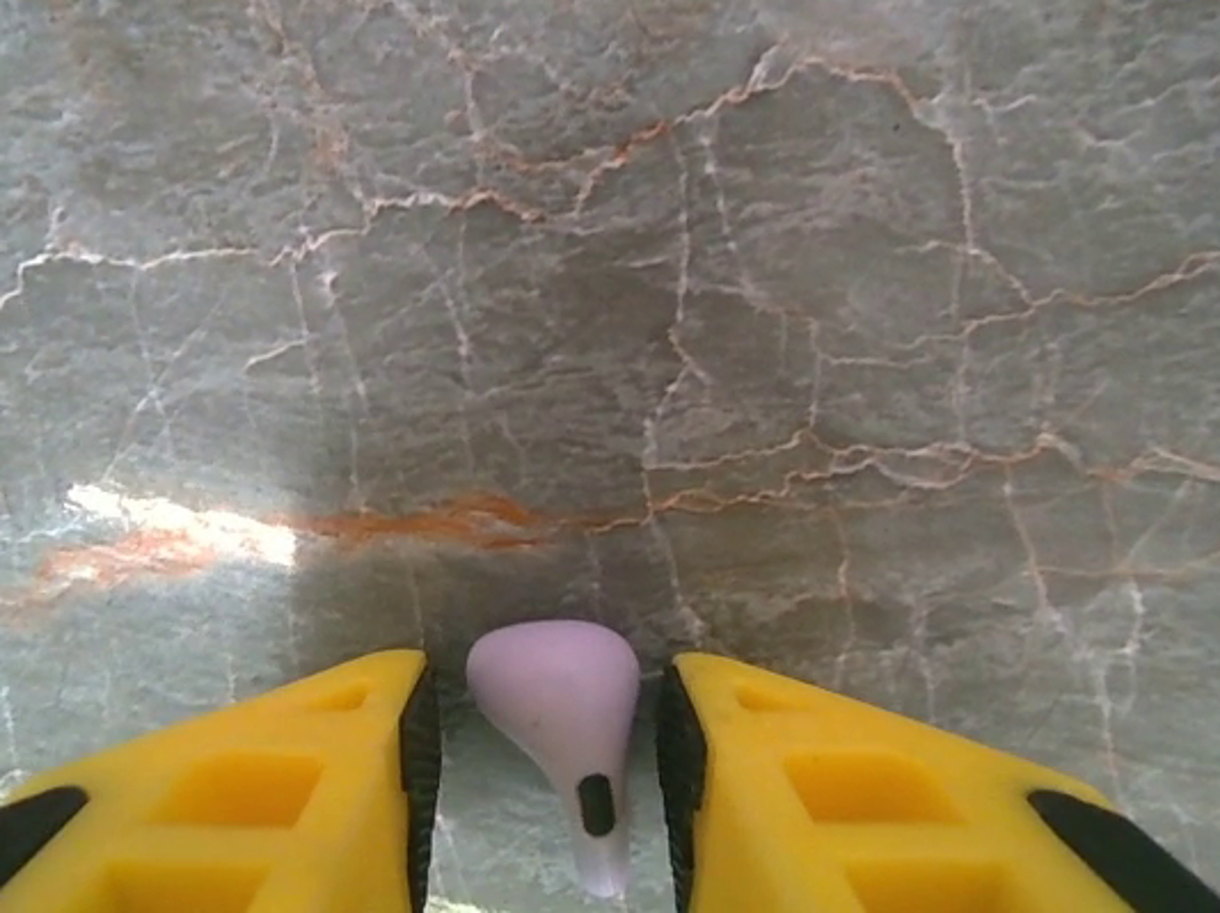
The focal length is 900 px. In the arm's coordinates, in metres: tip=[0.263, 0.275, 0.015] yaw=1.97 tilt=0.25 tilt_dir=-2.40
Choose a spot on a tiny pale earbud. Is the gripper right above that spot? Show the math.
Tiny pale earbud: at (557, 683)
Spot straight below the gripper: (553, 692)
Offset right in the picture ≈ 0.001 m
Offset up in the picture ≈ 0.005 m
Picture right, in the arm's axes = (cos(yaw), sin(yaw)) = (cos(1.97), sin(1.97)) = (-0.389, 0.921)
Picture up, in the arm's axes = (-sin(yaw), cos(yaw)) = (-0.921, -0.389)
Move = offset right × picture right + offset up × picture up = 0.001 × (-0.389, 0.921) + 0.005 × (-0.921, -0.389) = (-0.005, -0.001) m
Target = tip + move = (0.263, 0.275) + (-0.005, -0.001) = (0.258, 0.274) m
Length of the move = √((-0.005)² + (-0.001)²) = 0.005 m
Lined up (within 0.02 m)? 0.005 < 0.02, so yes
